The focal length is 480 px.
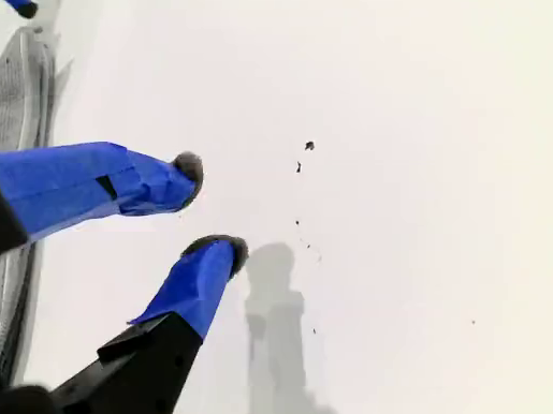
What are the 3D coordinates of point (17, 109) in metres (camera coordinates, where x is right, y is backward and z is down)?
(-0.175, -0.323, -0.066)

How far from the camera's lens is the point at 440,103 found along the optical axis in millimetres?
138

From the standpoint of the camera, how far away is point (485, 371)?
111mm

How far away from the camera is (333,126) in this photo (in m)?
0.160

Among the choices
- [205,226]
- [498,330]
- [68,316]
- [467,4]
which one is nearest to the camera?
[498,330]

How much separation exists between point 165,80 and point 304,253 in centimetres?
13.2

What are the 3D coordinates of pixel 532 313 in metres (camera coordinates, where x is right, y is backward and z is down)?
(0.056, -0.109, 0.023)

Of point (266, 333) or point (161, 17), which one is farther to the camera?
point (161, 17)

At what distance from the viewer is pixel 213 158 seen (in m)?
0.196

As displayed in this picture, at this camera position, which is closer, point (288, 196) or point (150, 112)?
point (288, 196)

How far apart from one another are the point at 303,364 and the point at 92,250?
0.133 metres

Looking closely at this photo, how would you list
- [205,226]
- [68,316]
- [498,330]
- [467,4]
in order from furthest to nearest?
1. [68,316]
2. [205,226]
3. [467,4]
4. [498,330]

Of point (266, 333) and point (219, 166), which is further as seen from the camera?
point (219, 166)

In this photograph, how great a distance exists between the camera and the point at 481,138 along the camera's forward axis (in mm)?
127

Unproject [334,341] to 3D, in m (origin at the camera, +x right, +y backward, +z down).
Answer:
(0.016, -0.137, 0.038)

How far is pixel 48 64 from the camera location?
0.344 metres

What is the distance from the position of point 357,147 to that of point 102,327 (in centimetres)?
13.3

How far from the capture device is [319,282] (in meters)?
0.146

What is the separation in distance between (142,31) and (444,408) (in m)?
0.245

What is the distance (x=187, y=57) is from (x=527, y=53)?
154 millimetres

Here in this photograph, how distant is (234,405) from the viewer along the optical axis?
0.152 metres

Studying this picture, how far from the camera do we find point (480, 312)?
11.5 cm

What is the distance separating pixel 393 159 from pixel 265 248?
0.168 ft
